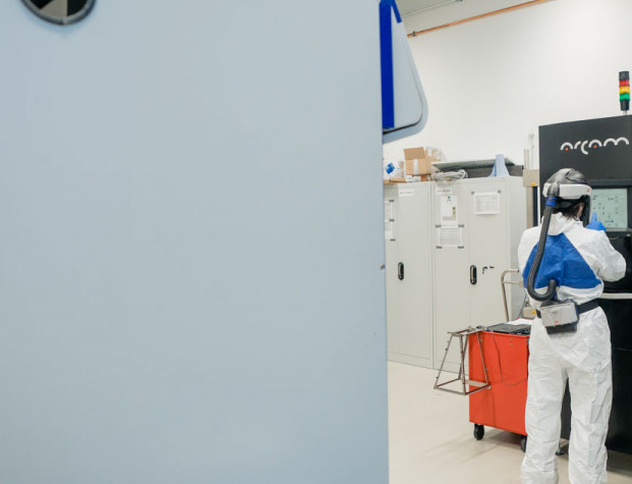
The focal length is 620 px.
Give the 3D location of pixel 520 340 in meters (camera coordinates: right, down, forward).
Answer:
(1.25, 0.59, 3.76)

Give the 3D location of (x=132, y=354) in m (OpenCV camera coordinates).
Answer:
(-0.19, 0.12, 0.69)

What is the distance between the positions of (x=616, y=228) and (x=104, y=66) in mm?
3273

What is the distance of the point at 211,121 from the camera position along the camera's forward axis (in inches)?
29.2

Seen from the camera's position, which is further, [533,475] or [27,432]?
[533,475]

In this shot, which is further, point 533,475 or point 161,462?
point 533,475

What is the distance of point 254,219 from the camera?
79 centimetres

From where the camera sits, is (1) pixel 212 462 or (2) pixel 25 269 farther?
(1) pixel 212 462

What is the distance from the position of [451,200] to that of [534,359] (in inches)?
106

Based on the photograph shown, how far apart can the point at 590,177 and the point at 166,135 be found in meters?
3.32

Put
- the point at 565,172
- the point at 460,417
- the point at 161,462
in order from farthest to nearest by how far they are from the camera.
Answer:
the point at 460,417, the point at 565,172, the point at 161,462

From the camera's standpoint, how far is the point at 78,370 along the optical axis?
0.66 metres

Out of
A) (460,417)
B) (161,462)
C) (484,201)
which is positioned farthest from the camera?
(484,201)

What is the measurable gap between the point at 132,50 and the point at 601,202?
10.8 feet

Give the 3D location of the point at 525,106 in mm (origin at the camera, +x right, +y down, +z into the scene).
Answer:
(1987, -1286, 5701)

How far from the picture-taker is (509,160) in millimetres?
5826

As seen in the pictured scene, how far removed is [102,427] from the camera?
2.21ft

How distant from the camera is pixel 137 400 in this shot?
698 millimetres

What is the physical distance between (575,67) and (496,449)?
11.1 feet

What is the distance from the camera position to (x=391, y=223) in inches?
243

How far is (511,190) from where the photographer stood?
17.4ft

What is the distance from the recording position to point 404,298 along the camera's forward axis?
6058mm

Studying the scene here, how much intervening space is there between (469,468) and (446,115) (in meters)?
3.88
